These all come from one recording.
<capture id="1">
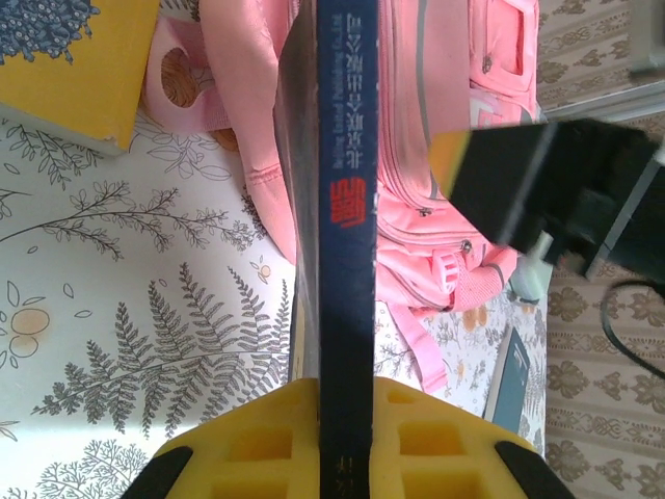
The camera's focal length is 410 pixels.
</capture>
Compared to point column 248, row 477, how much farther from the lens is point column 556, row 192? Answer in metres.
About 0.120 m
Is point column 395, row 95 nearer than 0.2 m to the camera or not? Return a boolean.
False
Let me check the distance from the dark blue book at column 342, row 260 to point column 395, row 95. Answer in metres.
About 0.240 m
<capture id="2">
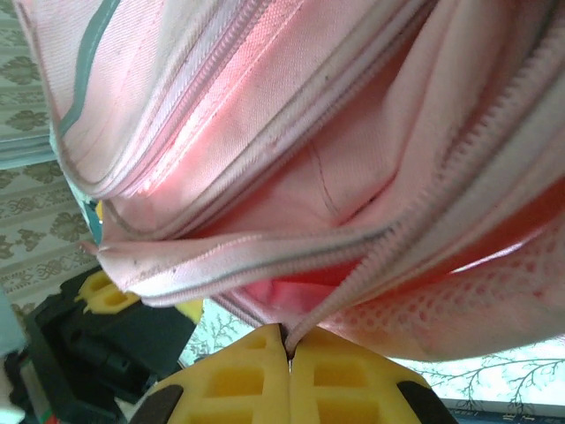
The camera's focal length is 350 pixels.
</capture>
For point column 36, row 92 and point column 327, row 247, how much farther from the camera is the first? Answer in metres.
About 0.523 m
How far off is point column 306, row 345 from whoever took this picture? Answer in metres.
About 0.077 m
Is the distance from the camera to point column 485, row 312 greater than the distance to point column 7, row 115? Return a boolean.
False
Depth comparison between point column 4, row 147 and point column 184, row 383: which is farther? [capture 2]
Point column 4, row 147
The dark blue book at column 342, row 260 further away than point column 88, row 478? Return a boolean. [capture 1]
False
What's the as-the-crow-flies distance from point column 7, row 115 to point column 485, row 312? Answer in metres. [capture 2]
About 0.799 m
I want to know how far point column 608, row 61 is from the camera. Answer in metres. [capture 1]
About 0.705 m
